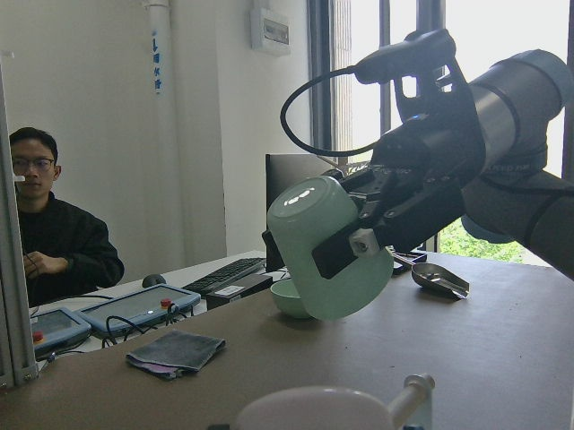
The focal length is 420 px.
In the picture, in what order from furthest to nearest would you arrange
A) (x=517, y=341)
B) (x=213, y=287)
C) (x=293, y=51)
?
(x=293, y=51) > (x=213, y=287) > (x=517, y=341)

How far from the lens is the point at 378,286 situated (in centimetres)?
29.9

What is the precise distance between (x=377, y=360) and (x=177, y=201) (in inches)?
86.21

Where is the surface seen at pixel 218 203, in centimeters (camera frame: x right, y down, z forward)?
(-42.0, -8.3, 253.7)

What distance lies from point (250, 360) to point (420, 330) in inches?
13.01

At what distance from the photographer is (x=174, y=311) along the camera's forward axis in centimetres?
115.1

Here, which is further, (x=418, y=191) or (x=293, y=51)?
(x=293, y=51)

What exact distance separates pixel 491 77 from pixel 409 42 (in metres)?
0.102

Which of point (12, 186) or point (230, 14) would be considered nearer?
point (12, 186)

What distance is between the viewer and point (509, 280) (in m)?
1.082

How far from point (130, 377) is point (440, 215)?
56.0 centimetres

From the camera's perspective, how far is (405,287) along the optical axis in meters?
1.059

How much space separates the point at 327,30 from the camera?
10.088 ft

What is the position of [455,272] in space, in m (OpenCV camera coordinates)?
(0.472, 0.156, 1.174)

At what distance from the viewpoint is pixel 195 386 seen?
0.617 metres

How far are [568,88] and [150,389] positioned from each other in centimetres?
63.2

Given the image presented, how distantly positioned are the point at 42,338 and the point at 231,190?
1.663 meters

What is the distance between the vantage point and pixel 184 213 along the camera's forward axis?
106.27 inches

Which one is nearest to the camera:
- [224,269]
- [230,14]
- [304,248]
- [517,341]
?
[304,248]

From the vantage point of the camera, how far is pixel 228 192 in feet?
8.321

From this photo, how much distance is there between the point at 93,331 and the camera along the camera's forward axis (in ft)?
3.472

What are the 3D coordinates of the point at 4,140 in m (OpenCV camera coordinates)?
(-0.407, -0.111, 0.597)

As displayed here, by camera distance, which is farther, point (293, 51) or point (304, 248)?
point (293, 51)
